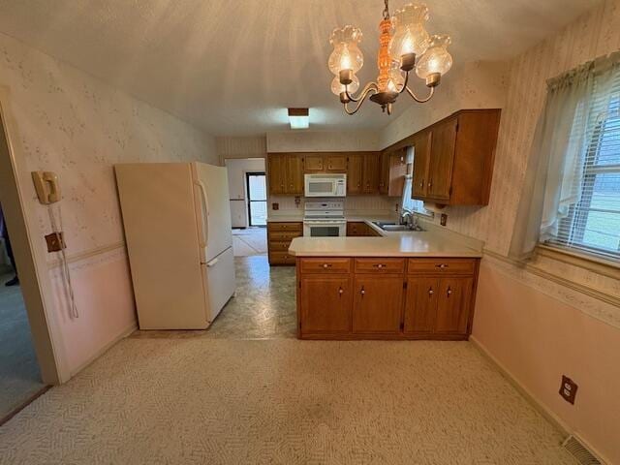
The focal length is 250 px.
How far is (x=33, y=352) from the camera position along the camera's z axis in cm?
227

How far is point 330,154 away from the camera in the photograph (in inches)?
180

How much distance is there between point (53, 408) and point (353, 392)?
6.80 ft

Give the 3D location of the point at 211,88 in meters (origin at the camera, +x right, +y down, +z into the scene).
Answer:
(-0.98, -1.44, 2.50)

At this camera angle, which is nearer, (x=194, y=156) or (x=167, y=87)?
(x=167, y=87)

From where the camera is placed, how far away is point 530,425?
5.16 ft

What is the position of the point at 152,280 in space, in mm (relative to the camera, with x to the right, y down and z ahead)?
(-1603, 488, 2545)

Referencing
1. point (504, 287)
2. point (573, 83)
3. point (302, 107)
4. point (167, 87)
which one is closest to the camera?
point (573, 83)

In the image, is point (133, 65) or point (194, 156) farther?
point (194, 156)

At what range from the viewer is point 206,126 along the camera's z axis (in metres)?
4.16

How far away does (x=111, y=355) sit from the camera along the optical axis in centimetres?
225

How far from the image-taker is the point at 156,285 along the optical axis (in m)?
2.55

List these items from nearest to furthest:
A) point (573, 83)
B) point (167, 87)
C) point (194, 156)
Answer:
point (573, 83) < point (167, 87) < point (194, 156)

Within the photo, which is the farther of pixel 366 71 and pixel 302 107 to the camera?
pixel 302 107

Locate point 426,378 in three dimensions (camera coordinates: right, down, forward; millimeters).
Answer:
(914, 1142, 1958)

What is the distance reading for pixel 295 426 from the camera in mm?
1571

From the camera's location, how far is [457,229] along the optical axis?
255cm

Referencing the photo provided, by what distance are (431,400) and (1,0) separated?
346 centimetres

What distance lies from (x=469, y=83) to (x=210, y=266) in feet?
9.37

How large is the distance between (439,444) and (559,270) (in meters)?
1.28

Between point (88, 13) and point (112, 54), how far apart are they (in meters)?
0.52

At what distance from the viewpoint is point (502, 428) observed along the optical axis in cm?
155

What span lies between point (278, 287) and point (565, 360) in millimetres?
2994
